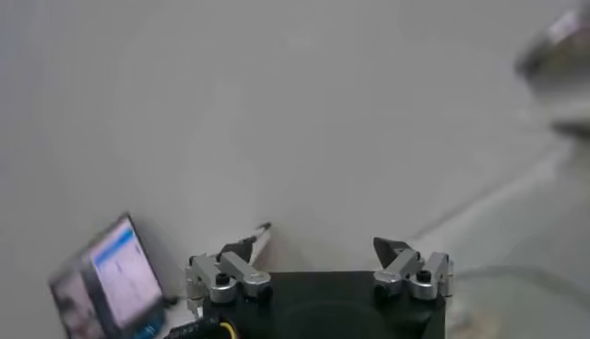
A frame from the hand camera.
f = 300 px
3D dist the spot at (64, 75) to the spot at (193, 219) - 0.464 meters
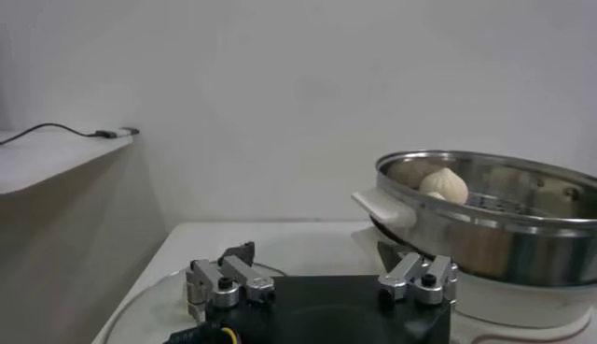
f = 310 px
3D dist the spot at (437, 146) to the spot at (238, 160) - 0.474 meters
